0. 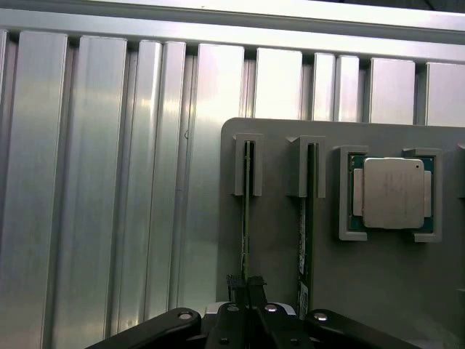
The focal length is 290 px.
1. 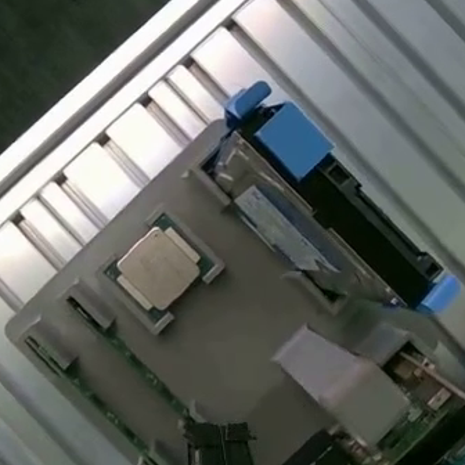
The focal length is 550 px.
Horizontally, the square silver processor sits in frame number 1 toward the left.
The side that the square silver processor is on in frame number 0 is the right.
